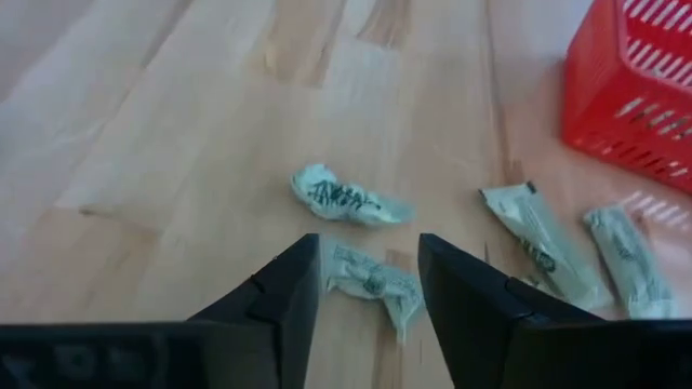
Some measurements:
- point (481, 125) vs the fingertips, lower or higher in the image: higher
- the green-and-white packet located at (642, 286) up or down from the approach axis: down
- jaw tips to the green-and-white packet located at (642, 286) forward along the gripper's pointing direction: 0.027 metres
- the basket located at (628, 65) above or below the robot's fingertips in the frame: above
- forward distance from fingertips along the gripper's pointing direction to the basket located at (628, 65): 0.056 metres
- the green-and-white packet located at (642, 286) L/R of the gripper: right
